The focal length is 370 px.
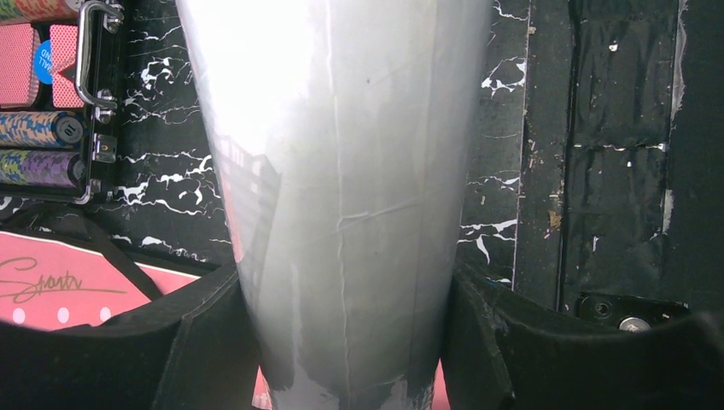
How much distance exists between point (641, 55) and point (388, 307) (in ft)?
1.031

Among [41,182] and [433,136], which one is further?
[41,182]

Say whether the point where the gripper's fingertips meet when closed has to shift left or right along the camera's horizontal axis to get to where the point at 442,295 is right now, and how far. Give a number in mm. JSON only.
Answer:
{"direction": "right", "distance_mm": 25}

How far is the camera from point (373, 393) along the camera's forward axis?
0.318 ft

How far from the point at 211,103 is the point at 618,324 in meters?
0.315

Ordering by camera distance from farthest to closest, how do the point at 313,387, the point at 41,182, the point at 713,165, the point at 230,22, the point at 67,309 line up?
the point at 67,309, the point at 41,182, the point at 713,165, the point at 313,387, the point at 230,22

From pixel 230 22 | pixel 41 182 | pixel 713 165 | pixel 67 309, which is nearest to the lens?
pixel 230 22

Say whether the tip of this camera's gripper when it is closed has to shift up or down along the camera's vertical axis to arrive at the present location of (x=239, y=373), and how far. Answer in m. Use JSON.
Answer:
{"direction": "down", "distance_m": 0.031}

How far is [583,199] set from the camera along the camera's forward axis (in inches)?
11.24

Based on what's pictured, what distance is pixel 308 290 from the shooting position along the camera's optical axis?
0.079 metres

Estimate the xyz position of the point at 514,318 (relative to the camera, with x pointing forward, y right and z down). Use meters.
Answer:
(0.076, 0.033, 0.023)

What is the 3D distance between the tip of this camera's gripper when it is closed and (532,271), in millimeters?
208

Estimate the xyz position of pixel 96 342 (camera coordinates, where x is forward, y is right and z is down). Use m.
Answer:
(0.049, -0.035, 0.018)

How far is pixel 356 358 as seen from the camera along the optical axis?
3.49 inches

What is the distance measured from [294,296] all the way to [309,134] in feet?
0.121

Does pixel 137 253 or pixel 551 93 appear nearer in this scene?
pixel 551 93

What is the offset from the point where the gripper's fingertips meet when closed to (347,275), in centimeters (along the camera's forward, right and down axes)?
(-7.3, 0.1, -0.4)

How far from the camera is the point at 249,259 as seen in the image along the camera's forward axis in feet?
0.271

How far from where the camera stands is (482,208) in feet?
0.989

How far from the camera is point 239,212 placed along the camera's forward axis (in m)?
0.077

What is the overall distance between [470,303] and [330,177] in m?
0.052

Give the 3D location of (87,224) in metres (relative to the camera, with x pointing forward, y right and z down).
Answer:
(0.411, -0.300, 0.017)

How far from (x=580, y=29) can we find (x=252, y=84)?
323mm

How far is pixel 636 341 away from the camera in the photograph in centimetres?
4.1

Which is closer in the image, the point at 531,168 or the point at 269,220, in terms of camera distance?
the point at 269,220

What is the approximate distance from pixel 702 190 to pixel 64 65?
0.603 metres

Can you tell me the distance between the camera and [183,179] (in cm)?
38.7
